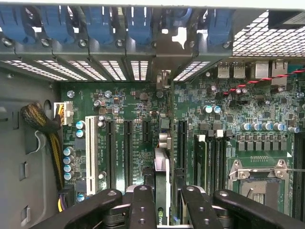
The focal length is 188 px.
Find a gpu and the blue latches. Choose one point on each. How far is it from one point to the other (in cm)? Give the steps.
Gpu: pixel (162, 167), depth ≈ 13.6 cm
Blue latches: pixel (138, 22), depth ≈ 8.9 cm
Offset in the image plane ≈ 8.3 cm
Depth offset = 13.6 - 8.9 = 4.7 cm
Distance = √(offset in the image plane² + depth offset²) = √(8.3² + 4.7²) = 9.5 cm
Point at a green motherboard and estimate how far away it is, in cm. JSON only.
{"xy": [124, 103], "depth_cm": 21.3}
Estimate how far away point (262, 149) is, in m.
0.220
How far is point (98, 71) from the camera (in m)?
0.152
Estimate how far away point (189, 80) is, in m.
0.207
